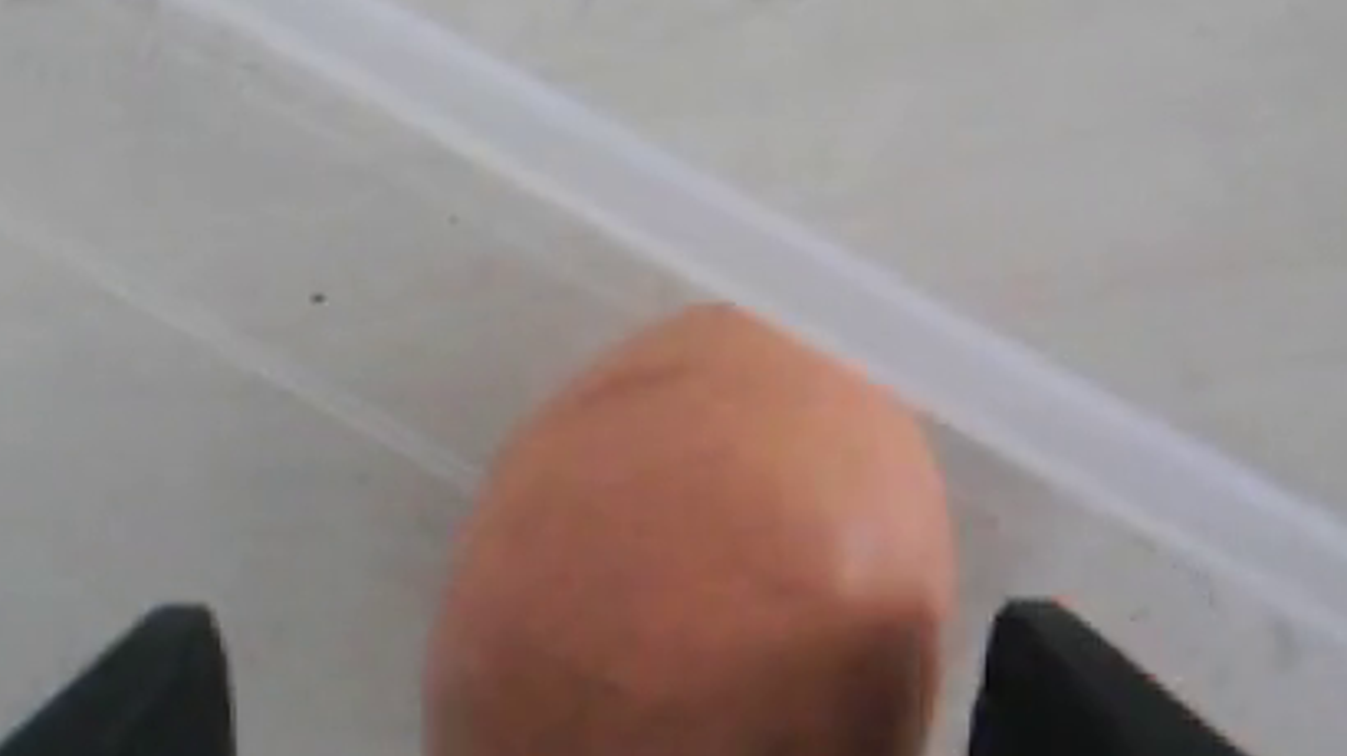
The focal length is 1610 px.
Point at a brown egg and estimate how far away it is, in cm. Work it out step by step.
Location: (684, 639)
Edge pixels: (456, 564), (918, 754)
Span in pixels = √((918 - 456)² + (754 - 564)²) = 500 px
Real span ≈ 3.8 cm
Distance from the camera = focal length · real span / span in pixels = 1610 · 3.8 / 500 = 12.2 cm
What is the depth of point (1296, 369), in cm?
15.1
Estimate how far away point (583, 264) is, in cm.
15.6
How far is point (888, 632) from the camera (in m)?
0.116
